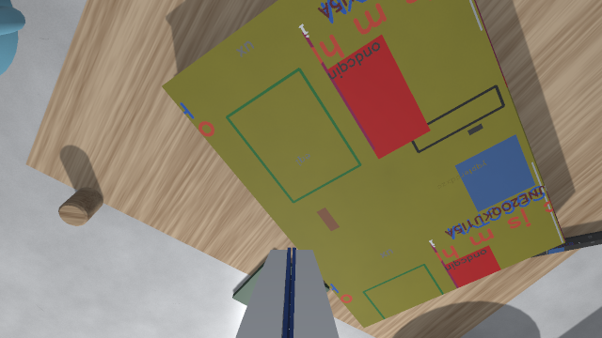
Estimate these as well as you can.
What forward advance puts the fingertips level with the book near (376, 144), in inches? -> 3.5
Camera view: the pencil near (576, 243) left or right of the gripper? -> right
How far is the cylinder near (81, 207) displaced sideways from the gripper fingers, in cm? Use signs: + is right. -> -14.2
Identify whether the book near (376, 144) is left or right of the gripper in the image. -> right
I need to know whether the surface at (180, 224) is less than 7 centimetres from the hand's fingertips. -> Nope
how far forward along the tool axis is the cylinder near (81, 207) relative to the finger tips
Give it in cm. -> 8.6
